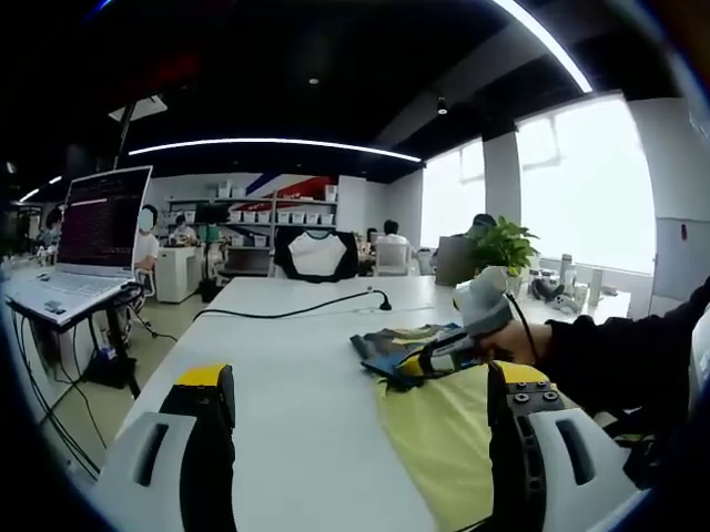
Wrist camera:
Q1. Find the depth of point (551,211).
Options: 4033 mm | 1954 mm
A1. 1954 mm

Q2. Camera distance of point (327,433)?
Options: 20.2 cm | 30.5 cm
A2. 20.2 cm

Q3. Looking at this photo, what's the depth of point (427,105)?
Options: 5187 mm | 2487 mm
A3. 2487 mm

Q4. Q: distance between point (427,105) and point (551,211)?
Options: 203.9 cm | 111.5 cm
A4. 203.9 cm

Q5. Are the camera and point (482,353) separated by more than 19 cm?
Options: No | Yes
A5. Yes

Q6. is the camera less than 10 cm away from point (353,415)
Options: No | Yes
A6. No

